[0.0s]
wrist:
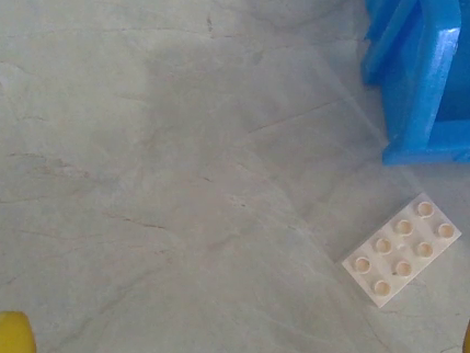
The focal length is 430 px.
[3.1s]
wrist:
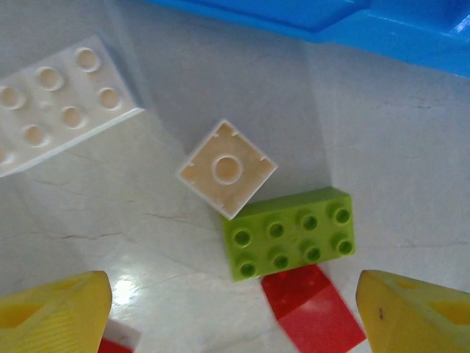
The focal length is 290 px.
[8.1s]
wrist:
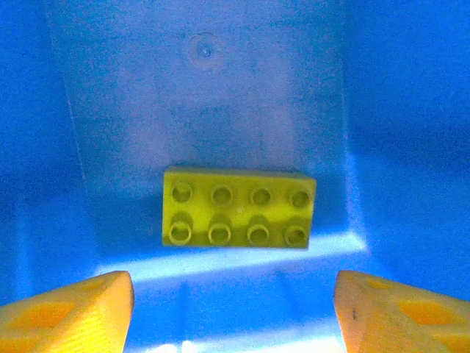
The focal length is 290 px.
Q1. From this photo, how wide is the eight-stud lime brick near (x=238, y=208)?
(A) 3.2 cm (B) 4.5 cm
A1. A

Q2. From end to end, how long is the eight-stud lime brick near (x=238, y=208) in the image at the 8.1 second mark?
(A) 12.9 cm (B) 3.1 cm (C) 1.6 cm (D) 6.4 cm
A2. D

